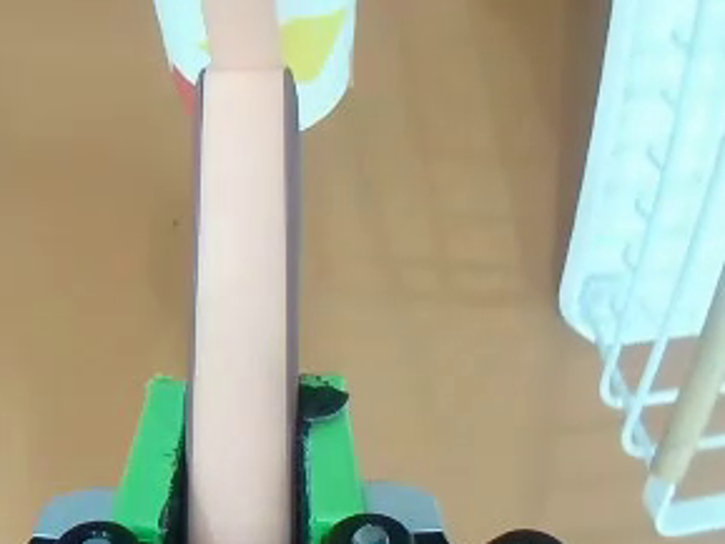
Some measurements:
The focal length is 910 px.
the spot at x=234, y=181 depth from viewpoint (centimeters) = 13.9
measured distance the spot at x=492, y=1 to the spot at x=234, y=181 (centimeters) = 29.4
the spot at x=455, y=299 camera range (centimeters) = 44.0
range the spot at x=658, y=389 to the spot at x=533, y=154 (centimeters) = 15.5
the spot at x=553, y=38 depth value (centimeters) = 41.0
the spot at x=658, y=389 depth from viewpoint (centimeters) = 48.0
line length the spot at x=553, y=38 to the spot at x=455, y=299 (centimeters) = 13.2
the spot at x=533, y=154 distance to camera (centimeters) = 42.5
